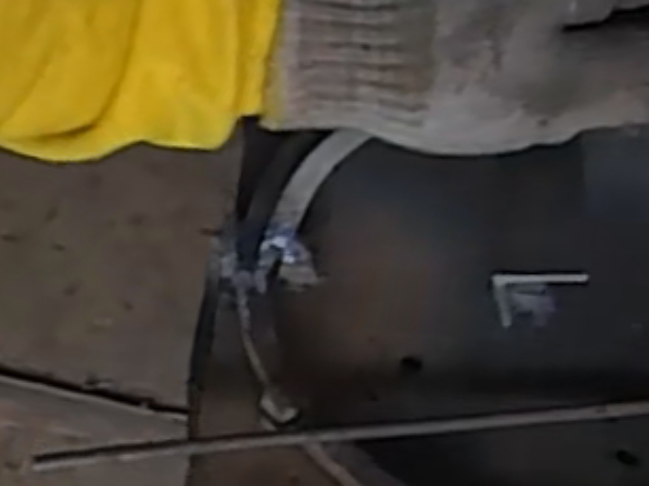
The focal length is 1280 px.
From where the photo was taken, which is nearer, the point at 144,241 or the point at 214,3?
the point at 214,3

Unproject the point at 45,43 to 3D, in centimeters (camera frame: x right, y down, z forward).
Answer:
(-7.0, -5.0, 32.6)

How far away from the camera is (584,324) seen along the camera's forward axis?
0.455 metres

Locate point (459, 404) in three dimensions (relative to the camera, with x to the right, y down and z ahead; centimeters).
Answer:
(4.5, 5.4, 42.4)

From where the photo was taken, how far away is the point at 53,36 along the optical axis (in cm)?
32.6

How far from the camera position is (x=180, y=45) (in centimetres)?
33.4

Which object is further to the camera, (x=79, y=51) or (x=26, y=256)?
(x=26, y=256)

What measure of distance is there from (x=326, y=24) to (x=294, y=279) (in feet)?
0.442

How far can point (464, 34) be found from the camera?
1.108 ft

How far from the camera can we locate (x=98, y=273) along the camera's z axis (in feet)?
4.988

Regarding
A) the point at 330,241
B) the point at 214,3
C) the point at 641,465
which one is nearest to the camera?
the point at 214,3

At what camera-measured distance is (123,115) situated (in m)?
0.352

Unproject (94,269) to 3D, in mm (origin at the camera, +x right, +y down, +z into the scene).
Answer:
(-270, 31, 1524)

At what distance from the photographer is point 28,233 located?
1.561 metres

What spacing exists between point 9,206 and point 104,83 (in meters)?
1.289

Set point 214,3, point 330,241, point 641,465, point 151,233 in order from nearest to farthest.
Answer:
point 214,3, point 641,465, point 330,241, point 151,233

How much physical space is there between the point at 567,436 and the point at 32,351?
3.647 feet

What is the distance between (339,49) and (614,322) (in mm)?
170

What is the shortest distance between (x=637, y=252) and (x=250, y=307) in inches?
5.98

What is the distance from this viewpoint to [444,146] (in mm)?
361

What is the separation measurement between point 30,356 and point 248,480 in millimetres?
1091

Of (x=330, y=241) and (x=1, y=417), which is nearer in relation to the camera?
(x=330, y=241)

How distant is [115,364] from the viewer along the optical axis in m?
1.437
